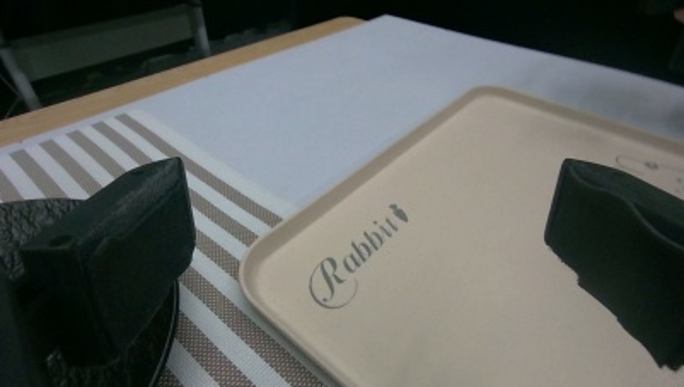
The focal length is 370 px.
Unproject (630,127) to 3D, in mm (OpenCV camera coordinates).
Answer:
(288, -66, 365)

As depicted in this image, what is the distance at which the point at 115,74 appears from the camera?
159.3 centimetres

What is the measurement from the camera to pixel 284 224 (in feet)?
0.809

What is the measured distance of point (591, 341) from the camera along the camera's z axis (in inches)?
7.97

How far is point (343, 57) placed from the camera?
53.3 cm

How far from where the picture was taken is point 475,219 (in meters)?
0.274

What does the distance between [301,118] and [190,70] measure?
0.211m

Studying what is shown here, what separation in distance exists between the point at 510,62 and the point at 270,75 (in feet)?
1.162

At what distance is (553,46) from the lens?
66.8 centimetres

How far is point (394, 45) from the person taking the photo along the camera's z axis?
1.919 ft

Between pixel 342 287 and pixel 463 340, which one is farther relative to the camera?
pixel 342 287

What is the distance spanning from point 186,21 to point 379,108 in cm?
164.6

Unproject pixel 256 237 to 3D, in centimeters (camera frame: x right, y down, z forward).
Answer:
(-5.8, 3.0, 25.4)

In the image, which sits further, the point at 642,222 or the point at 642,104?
the point at 642,104

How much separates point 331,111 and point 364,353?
26.9 centimetres

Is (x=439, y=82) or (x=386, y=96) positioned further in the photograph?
(x=439, y=82)

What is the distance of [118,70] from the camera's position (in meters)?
1.595

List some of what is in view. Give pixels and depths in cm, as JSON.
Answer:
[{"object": "striped mat", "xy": [229, 241], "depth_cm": 25.0}, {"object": "tray", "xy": [493, 266], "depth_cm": 24.0}]
